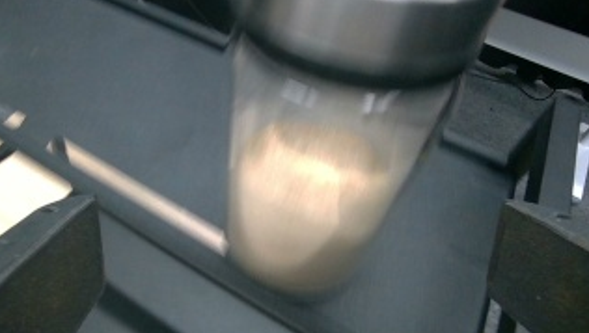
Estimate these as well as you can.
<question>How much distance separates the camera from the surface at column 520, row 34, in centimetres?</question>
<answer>The camera is 171 cm from the surface at column 520, row 34.</answer>
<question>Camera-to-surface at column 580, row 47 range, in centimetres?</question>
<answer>Maybe 168 cm.</answer>
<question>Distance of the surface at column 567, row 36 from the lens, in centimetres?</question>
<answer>168 cm.</answer>
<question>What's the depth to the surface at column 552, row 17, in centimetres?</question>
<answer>167 cm.</answer>
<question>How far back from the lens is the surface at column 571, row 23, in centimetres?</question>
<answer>Approximately 166 cm.</answer>
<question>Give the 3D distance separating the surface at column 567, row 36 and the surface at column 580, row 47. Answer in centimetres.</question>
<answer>About 7 cm.</answer>
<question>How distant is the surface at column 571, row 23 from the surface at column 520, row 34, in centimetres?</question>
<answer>I'd say 16 cm.</answer>
